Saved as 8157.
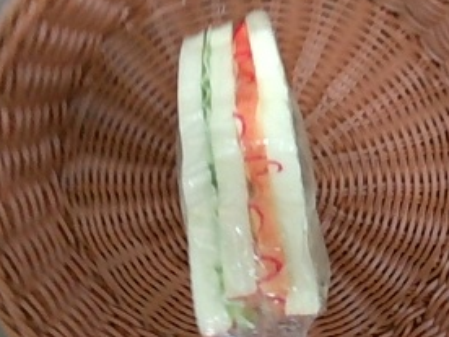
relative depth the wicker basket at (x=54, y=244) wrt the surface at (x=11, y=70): 4.7 cm
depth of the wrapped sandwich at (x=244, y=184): 24.8 cm
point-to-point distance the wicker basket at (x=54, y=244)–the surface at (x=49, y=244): 0.3 cm
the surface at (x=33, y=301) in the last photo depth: 33.4 cm
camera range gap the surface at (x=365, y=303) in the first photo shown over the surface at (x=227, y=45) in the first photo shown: 6.7 cm
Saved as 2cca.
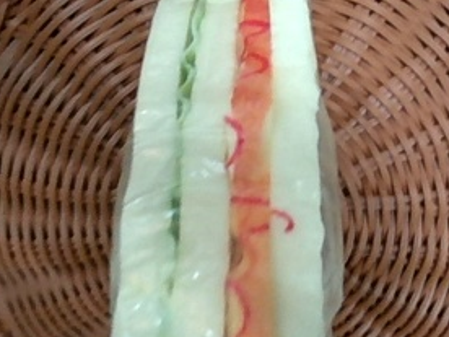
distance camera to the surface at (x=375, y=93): 21.8 cm
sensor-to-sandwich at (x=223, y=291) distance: 13.6 cm
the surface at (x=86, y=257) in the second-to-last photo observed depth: 36.0 cm
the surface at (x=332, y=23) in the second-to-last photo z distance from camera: 31.8 cm
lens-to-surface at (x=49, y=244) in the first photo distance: 34.7 cm
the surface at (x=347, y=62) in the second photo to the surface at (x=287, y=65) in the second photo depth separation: 5.7 cm
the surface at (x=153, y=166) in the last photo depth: 15.2 cm
